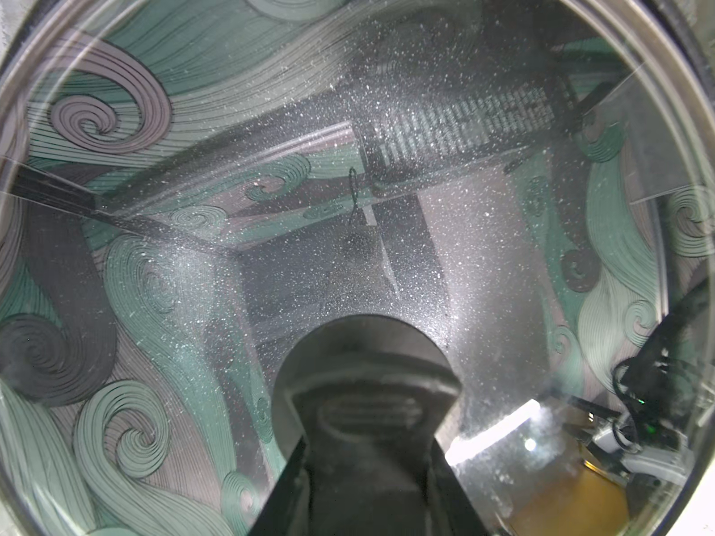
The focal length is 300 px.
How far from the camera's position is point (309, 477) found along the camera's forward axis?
0.076m

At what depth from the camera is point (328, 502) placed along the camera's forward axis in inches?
2.80

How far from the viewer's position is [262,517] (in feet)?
0.205

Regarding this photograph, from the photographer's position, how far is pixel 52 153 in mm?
167

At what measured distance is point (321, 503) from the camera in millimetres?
71
